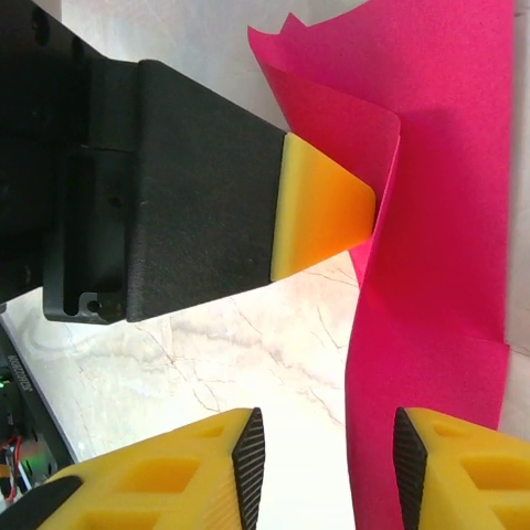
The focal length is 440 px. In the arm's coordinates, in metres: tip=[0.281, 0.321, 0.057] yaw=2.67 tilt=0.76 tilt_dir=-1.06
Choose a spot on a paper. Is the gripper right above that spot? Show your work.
Paper: at (396, 85)
Spot straight below the gripper: (425, 375)
Error right in the picture ≈ -0.008 m
Error up in the picture ≈ 0.086 m
Picture right, in the arm's axes = (cos(yaw), sin(yaw)) = (cos(2.67), sin(2.67)) = (-0.891, 0.454)
Picture up, in the arm's axes = (-sin(yaw), cos(yaw)) = (-0.454, -0.891)
Move = error right · picture right + error up · picture up = -0.008 · (-0.891, 0.454) + 0.086 · (-0.454, -0.891) = (-0.032, -0.080) m
New position = tip + move = (0.281, 0.321) + (-0.032, -0.080) = (0.249, 0.241) m
Distance to move = √((-0.032)² + (-0.080)²) = 0.086 m
Lined up (within 0.02 m)? 0.086 ≥ 0.02, so no
